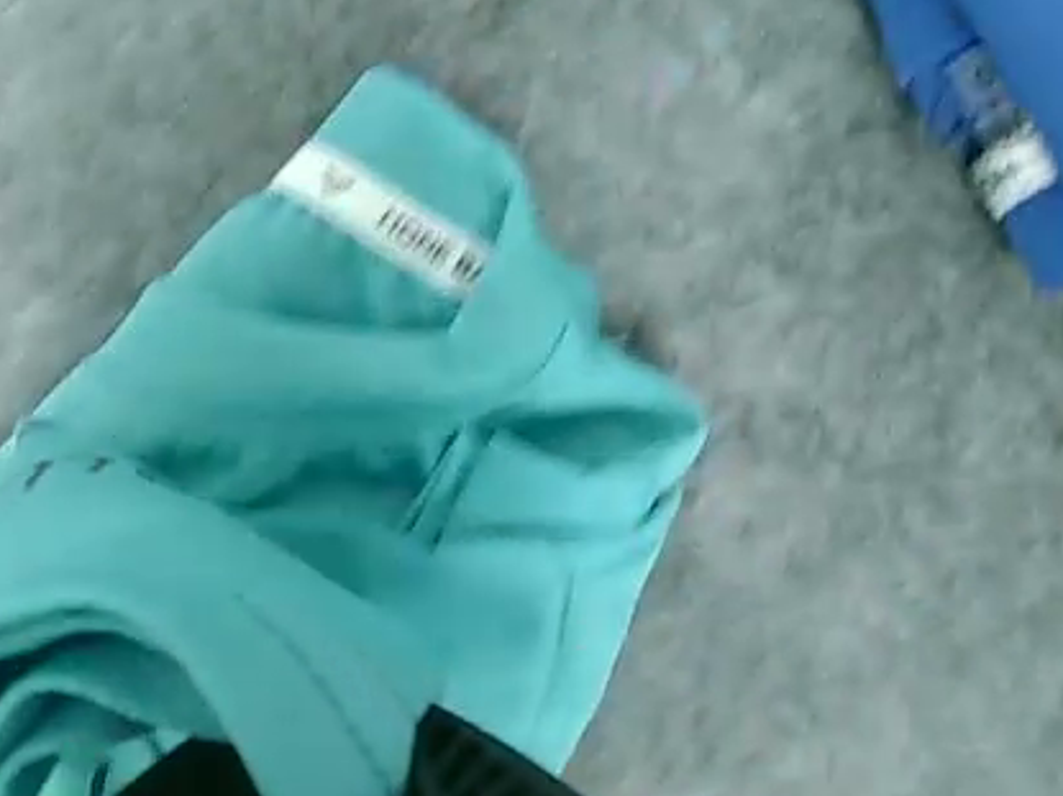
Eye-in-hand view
Q1. Jaw opening for the white label at (324, 177)?
A1. Roughly 0.011 m.

Q2. What size is the white label at (324, 177) along its longest edge?
A2. Roughly 0.039 m.

Q3. Let me know the depth of the teal shirt at (357, 485).
A3. Roughly 0.189 m.

